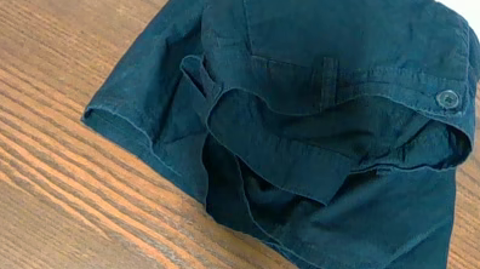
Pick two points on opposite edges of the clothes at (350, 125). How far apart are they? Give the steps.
Actual span: about 30.0 cm
Edge pixels: (165, 6), (455, 193)
Span in pixels = sqrt((455 - 165)^2 + (193 - 6)^2) = 345 px
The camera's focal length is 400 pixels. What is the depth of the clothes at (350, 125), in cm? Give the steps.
Distance from the camera = focal length * actual span / span in pixels = 400 * 30.0 / 345 = 34.8 cm
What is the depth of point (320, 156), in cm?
31.0
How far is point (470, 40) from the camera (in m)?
0.331
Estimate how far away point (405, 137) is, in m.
0.327
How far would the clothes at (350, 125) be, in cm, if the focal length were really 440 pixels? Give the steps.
Distance from the camera = focal length * actual span / span in pixels = 440 * 30.0 / 345 = 38.3 cm
